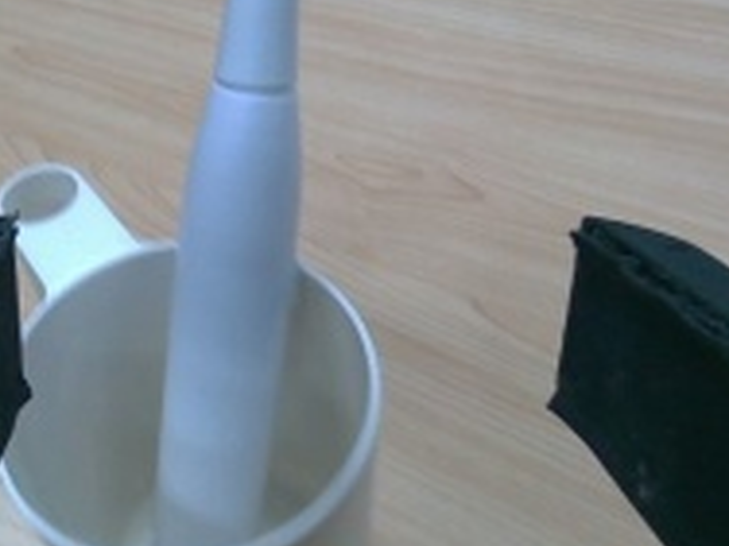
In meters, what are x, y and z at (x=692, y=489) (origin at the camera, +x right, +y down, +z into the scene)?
(0.029, 0.020, 0.085)

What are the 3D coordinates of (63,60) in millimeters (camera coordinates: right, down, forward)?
(-149, -106, 397)

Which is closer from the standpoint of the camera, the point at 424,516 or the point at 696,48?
the point at 424,516

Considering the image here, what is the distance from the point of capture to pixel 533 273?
305 mm

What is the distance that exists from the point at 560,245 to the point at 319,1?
0.191m

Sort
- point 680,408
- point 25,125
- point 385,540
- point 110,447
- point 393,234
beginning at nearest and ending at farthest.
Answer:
point 680,408 → point 110,447 → point 385,540 → point 393,234 → point 25,125

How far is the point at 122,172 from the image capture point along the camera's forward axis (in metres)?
0.342

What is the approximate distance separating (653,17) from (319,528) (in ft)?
1.091

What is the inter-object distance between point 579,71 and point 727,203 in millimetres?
89

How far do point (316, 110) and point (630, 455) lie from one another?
29.0 cm

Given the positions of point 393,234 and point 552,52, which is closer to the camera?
point 393,234

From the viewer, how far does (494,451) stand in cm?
26.0

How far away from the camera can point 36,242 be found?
185mm

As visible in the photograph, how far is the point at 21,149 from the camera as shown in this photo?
0.353 m

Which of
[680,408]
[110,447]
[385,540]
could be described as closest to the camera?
[680,408]

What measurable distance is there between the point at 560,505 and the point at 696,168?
0.501ft

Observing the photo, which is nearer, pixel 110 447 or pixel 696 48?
pixel 110 447

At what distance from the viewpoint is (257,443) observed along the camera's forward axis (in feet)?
0.531

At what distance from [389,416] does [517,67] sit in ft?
0.611

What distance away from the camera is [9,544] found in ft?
0.782

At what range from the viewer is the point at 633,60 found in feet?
1.257

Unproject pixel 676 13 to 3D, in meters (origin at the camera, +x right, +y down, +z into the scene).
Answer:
(0.140, -0.119, 0.406)

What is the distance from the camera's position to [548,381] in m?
0.276
